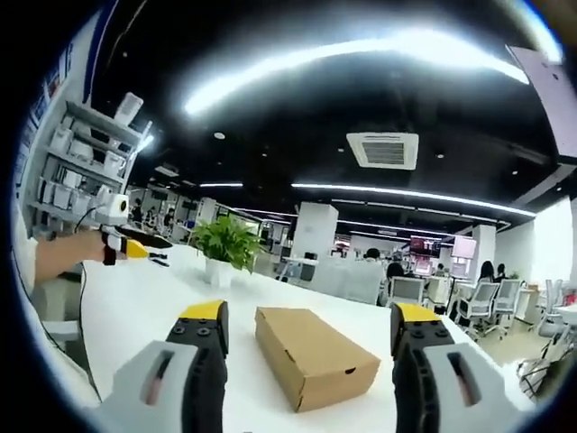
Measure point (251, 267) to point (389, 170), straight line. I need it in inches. Point (389, 170) lies at a distance from point (251, 267) of about 123.3 inches.
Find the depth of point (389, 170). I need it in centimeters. From where the picture was taken, point (389, 170) is about 314.4 centimeters away.
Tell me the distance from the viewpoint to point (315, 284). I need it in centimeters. The camera sees point (315, 284) at a depth of 121.0 centimeters.
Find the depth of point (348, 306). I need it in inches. The camera is separated from point (348, 306) by 36.4 inches.
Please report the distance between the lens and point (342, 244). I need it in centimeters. The depth of point (342, 244) is 539.2 centimeters.
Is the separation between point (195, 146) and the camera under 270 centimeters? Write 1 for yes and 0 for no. 0
